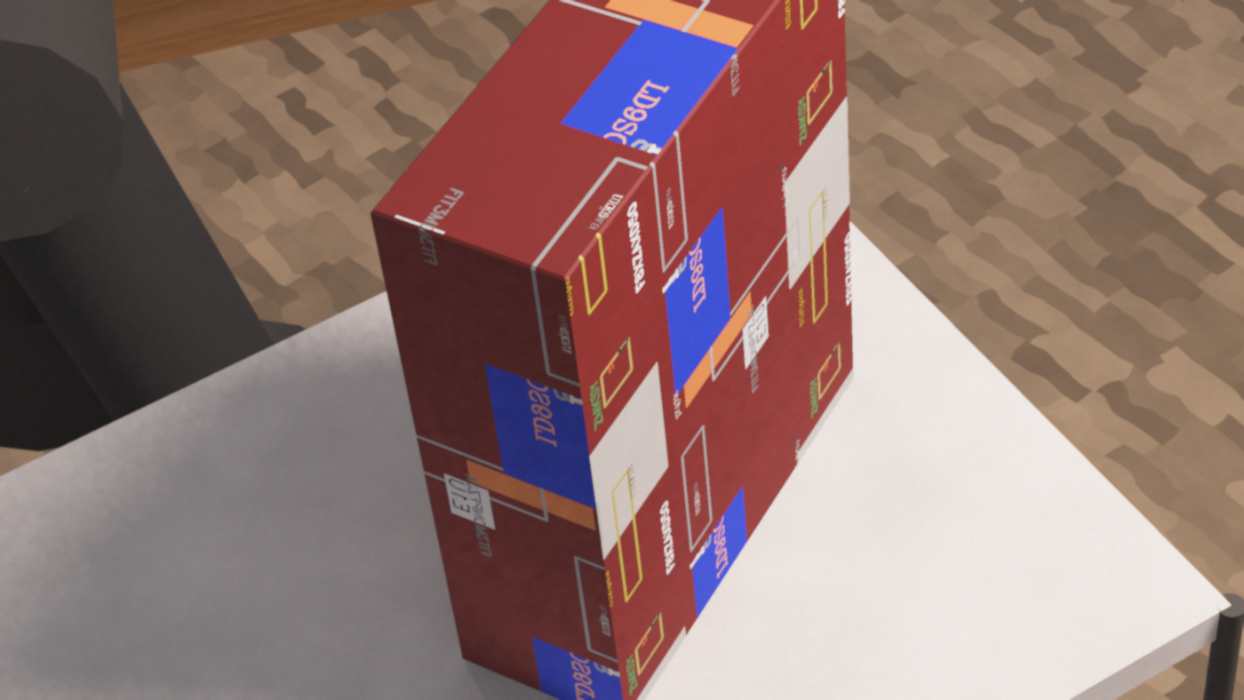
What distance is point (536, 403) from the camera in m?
0.731

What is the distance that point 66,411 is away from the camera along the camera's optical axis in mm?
1279

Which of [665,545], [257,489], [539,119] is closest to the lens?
[539,119]

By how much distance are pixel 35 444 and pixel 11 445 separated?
11 mm

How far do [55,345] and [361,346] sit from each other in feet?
1.120

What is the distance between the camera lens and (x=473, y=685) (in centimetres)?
84.7

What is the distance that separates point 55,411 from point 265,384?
366 mm

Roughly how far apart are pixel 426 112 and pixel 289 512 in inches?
64.80

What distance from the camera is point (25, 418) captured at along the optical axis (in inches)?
50.28

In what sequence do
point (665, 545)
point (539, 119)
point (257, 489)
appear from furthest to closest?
point (257, 489)
point (665, 545)
point (539, 119)

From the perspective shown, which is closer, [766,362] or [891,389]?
[766,362]

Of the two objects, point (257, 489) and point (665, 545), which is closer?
point (665, 545)

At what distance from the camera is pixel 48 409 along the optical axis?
1.275 metres

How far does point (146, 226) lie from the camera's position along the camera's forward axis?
112.0 centimetres

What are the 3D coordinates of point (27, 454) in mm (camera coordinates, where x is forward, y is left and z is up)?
(2272, 499, -88)

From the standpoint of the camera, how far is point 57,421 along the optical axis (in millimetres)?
1282

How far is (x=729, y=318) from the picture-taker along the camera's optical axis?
0.797 m

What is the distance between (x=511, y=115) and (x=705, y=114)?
53 mm

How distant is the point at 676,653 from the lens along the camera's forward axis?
849mm

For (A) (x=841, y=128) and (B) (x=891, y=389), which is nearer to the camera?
(A) (x=841, y=128)

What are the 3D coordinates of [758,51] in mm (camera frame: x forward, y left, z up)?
(751, -38, 83)

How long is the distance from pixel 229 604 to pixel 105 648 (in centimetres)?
4.2

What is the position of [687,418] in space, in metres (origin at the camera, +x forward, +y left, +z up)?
(0.792, -0.019, -0.020)
